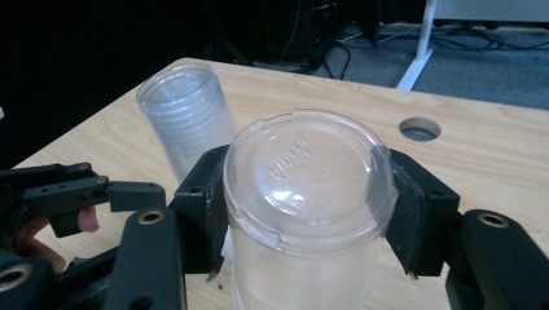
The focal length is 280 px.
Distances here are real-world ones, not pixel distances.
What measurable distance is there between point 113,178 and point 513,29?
221.6 cm

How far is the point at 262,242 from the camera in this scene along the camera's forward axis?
0.246ft

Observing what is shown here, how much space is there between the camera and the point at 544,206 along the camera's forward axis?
0.872ft

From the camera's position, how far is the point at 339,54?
6.030 feet

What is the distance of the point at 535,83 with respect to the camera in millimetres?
1305

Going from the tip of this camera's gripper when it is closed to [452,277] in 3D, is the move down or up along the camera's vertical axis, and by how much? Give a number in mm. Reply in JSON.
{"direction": "down", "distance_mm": 24}

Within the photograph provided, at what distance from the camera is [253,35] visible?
1.502 m

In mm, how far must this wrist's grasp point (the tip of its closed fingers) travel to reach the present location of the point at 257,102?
380

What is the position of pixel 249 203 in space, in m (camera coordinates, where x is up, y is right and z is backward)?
(-0.014, -0.007, -0.079)

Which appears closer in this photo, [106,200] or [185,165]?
[185,165]

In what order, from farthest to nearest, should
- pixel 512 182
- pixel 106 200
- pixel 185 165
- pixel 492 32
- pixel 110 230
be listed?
pixel 492 32 → pixel 110 230 → pixel 512 182 → pixel 106 200 → pixel 185 165

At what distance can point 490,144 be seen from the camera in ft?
1.081

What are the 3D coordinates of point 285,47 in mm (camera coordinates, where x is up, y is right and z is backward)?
(612, 66, -1596)

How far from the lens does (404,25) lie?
1.935m

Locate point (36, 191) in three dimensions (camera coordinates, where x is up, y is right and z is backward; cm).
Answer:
(-2.5, -16.0, -18.8)

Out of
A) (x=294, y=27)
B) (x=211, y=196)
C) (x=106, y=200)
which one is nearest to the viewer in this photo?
(x=211, y=196)

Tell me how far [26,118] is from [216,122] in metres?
1.096

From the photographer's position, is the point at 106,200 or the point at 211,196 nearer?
the point at 211,196

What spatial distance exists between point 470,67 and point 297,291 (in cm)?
181.0

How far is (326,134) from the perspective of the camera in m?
0.091

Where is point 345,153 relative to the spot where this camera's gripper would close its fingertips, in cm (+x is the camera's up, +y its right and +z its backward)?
(0.7, 1.3, 2.5)

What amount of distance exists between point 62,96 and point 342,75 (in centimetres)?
135.0

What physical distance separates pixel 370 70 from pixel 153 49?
1.168 m

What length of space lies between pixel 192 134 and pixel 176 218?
106mm

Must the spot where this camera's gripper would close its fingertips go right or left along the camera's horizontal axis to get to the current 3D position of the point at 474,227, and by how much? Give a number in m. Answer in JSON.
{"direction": "right", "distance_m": 0.037}

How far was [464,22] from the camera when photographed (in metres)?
1.741

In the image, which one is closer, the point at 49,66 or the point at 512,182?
the point at 512,182
